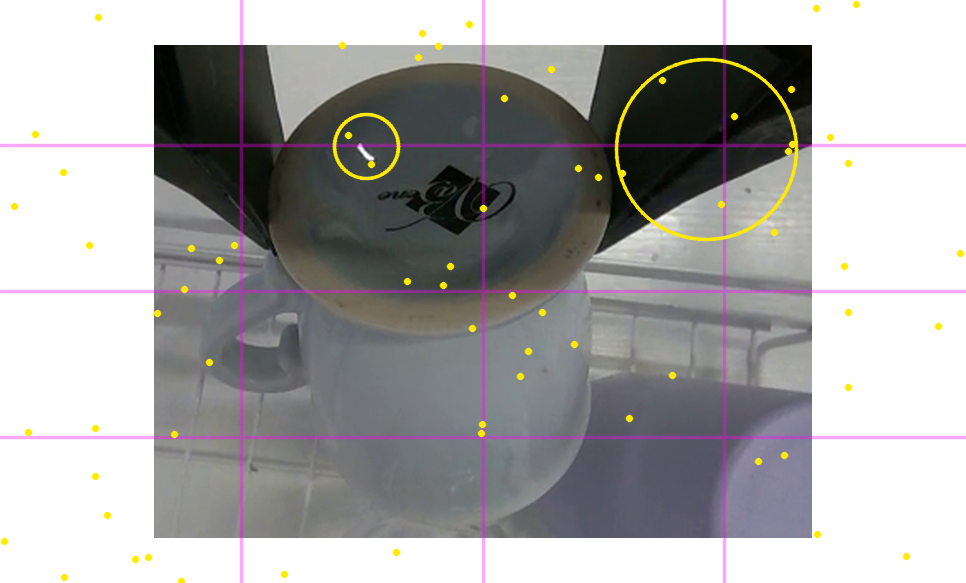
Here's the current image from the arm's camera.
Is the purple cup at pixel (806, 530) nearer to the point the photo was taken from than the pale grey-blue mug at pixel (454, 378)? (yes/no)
no
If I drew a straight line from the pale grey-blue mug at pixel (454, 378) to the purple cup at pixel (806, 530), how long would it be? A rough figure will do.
approximately 9 centimetres
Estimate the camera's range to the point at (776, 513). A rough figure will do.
approximately 15 centimetres
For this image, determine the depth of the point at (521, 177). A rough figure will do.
approximately 12 centimetres
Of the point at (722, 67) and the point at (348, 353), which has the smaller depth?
the point at (722, 67)
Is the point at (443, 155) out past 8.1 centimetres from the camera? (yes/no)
yes
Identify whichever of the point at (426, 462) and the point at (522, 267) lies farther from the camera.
the point at (426, 462)
